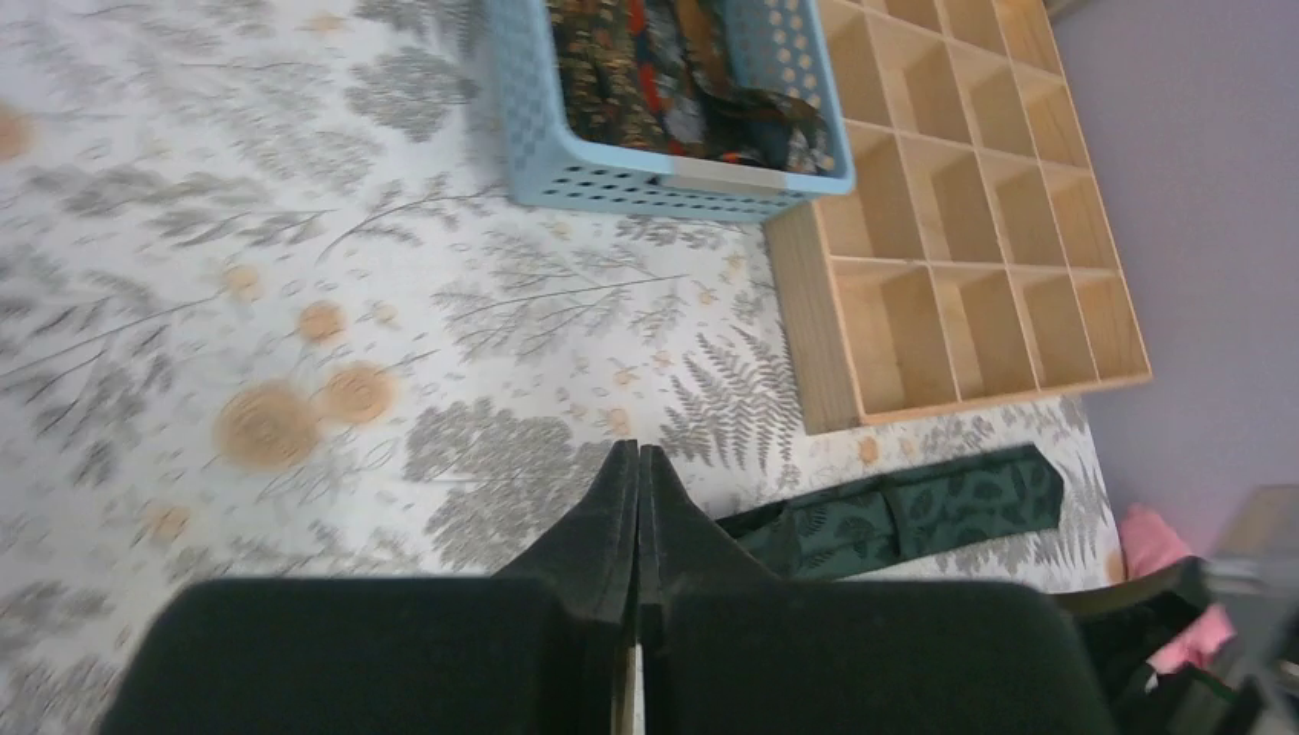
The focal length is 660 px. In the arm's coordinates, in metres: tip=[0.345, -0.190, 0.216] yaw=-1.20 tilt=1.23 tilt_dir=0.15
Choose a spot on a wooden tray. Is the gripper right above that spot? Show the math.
Wooden tray: pixel (922, 345)
Spot straight below the gripper: (425, 517)
Gap right in the image ~ 0.350 m
Gap up in the image ~ 0.143 m
Image right, in the arm's axes = (cos(yaw), sin(yaw)) = (cos(-1.20), sin(-1.20)) = (0.362, -0.932)
Image up, in the arm's axes = (-sin(yaw), cos(yaw)) = (0.932, 0.362)
Move = gap right * image right + gap up * image up = 0.350 * (0.362, -0.932) + 0.143 * (0.932, 0.362) = (0.260, -0.274) m
Goal = tip + move = (0.345, -0.190) + (0.260, -0.274) = (0.605, -0.464) m
Length of the move = sqrt(0.260**2 + (-0.274)**2) = 0.378 m
Lined up (within 0.02 m)? 0.378 >= 0.02, so no
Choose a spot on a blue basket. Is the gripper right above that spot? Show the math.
Blue basket: pixel (570, 172)
Spot straight below the gripper: (425, 517)
Gap right in the image ~ 0.043 m
Gap up in the image ~ 0.174 m
Image right, in the arm's axes = (cos(yaw), sin(yaw)) = (cos(-1.20), sin(-1.20)) = (0.362, -0.932)
Image up, in the arm's axes = (-sin(yaw), cos(yaw)) = (0.932, 0.362)
Move = gap right * image right + gap up * image up = 0.043 * (0.362, -0.932) + 0.174 * (0.932, 0.362) = (0.178, 0.023) m
Goal = tip + move = (0.345, -0.190) + (0.178, 0.023) = (0.523, -0.167) m
Length of the move = sqrt(0.178**2 + 0.023**2) = 0.179 m
Lined up (within 0.02 m)? 0.179 >= 0.02, so no
